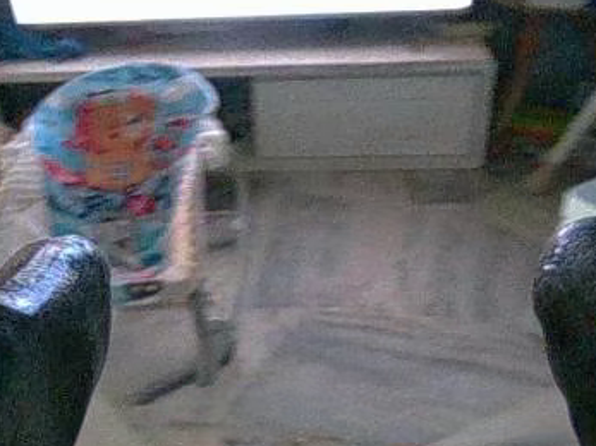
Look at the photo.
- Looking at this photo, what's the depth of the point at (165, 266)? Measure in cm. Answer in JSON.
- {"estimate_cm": 113.8}
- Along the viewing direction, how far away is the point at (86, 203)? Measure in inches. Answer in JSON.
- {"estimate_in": 52.9}
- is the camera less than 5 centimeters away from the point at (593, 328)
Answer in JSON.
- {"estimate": false}
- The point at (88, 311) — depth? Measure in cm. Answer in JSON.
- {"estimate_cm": 8.8}
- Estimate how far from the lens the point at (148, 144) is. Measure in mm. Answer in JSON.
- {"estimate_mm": 1399}
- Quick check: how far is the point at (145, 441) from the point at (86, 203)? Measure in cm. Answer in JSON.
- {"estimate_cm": 49.6}
